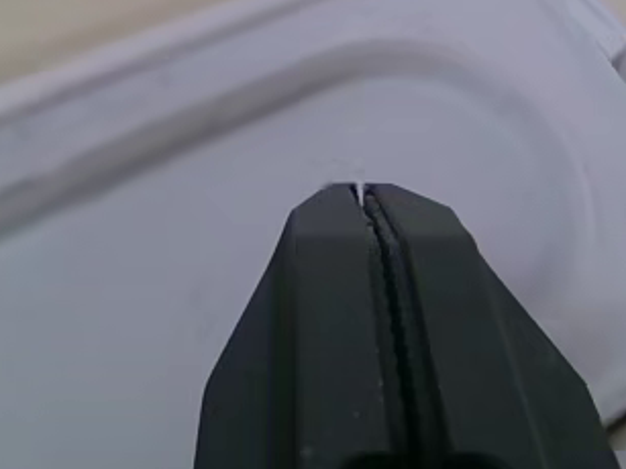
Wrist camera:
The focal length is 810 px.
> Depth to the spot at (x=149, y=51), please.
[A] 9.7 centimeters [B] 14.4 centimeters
B
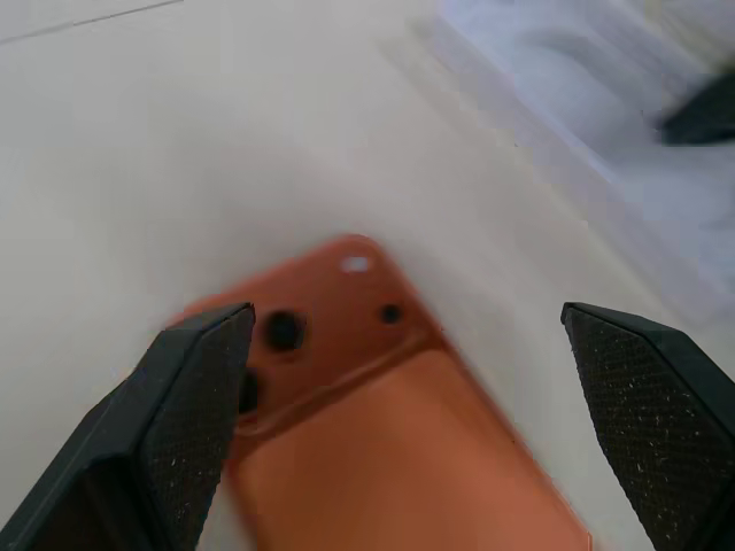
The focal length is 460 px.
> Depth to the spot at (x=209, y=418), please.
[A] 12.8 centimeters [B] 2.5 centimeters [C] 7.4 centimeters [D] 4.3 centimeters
C
